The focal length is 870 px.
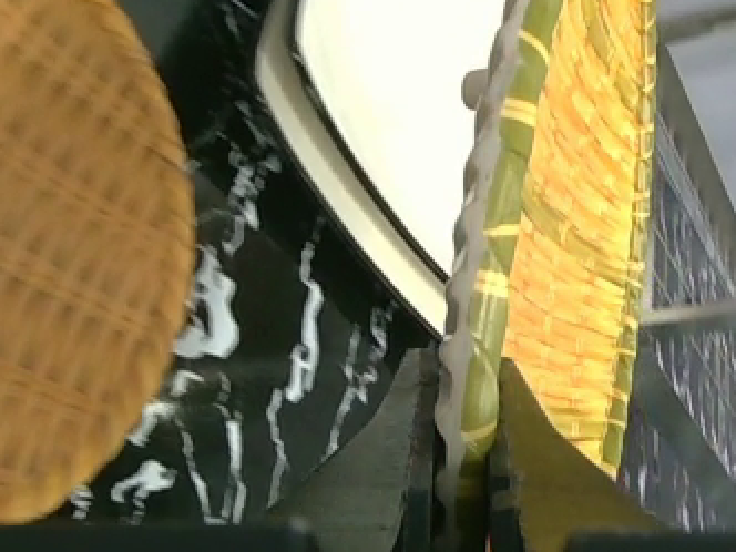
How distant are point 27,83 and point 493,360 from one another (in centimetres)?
18.3

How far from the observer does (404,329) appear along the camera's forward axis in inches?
16.70

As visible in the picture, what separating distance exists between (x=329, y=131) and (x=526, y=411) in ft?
0.817

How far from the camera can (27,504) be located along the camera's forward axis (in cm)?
21.7

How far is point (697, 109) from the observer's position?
2.578ft

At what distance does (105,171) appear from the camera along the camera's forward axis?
0.259 meters

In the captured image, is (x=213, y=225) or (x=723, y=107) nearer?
(x=213, y=225)

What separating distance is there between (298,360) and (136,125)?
124 mm

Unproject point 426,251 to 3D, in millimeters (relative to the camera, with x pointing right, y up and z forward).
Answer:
(28, 11, 401)

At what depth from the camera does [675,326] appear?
0.482 meters

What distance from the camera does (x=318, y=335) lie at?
37.0 cm

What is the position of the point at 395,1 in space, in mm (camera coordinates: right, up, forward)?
(13, 128, 401)

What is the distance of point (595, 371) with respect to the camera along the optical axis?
0.778 ft

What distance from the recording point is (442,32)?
436mm

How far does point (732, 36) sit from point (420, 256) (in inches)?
17.86

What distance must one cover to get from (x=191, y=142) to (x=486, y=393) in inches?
9.44

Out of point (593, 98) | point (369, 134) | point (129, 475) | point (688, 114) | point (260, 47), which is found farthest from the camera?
point (688, 114)

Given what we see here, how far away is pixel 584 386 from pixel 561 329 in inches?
1.04

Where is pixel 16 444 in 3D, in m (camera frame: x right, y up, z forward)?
(-0.084, -0.041, 0.220)

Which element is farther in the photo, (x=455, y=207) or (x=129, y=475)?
(x=455, y=207)

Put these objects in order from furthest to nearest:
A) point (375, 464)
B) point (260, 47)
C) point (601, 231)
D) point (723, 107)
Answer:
point (723, 107), point (260, 47), point (601, 231), point (375, 464)

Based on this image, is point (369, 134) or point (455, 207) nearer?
point (369, 134)

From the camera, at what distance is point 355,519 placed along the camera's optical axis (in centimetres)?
8.1
